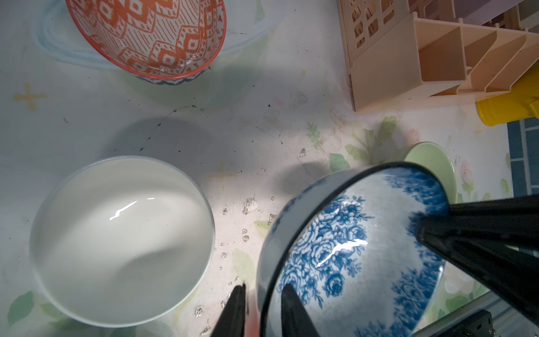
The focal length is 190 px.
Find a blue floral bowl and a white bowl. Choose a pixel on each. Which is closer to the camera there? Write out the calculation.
Blue floral bowl: pixel (343, 248), depth ≈ 13.7 cm
White bowl: pixel (122, 235), depth ≈ 18.3 cm
Compare the depths: 13.7 < 18.3
Closer: blue floral bowl
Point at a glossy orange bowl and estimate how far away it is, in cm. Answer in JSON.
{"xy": [161, 39], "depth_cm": 20.3}
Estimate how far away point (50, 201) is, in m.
0.128
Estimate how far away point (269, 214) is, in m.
0.243
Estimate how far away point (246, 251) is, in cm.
23.3
